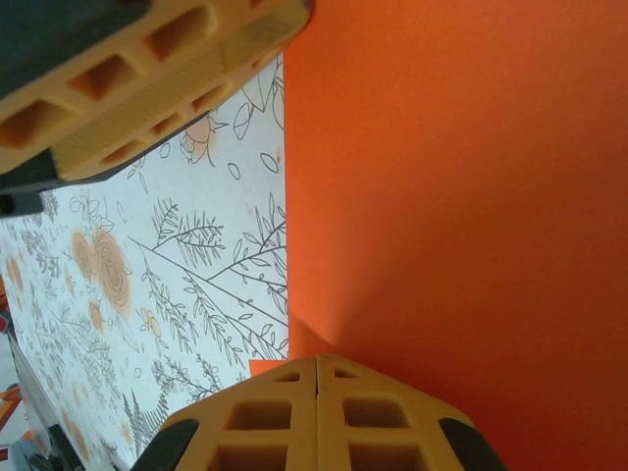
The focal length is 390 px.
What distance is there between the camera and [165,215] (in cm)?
14.7

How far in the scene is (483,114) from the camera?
0.063m

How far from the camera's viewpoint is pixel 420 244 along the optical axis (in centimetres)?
7.6

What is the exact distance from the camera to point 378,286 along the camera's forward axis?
85mm

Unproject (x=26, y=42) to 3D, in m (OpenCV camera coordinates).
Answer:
(-0.027, -0.018, 0.036)

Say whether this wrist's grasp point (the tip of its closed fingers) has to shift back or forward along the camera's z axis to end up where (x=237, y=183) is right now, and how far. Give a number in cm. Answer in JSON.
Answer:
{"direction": "forward", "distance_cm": 1.8}

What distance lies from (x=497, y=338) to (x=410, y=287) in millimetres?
18

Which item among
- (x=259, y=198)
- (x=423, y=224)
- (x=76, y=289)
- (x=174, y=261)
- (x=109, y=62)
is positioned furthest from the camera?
(x=76, y=289)

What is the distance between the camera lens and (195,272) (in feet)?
0.460

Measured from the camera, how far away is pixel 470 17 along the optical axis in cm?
6.1

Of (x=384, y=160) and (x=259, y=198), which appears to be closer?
(x=384, y=160)

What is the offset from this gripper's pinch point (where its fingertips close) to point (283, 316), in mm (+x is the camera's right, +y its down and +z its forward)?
(-10, -11, 18)

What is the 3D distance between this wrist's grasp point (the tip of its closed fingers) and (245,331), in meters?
0.040

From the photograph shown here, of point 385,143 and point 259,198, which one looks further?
point 259,198

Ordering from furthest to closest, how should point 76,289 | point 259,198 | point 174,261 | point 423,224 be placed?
point 76,289
point 174,261
point 259,198
point 423,224

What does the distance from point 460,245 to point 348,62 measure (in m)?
0.042

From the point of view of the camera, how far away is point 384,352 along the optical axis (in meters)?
0.088

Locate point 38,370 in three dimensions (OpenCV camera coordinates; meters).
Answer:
(-0.319, 0.157, 0.442)

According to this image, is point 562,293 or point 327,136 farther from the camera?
point 327,136

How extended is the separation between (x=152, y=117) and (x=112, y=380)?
22.7 centimetres

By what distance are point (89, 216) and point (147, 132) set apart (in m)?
0.148

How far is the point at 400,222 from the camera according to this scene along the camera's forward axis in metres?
0.078

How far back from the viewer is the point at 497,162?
0.063 meters

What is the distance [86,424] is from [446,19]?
0.395m

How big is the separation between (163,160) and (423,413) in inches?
4.63

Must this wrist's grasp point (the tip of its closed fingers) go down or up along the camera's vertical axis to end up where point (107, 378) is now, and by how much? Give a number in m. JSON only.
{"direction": "down", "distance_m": 0.060}

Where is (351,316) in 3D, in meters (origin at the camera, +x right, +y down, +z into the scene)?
(0.009, 0.019, 0.092)
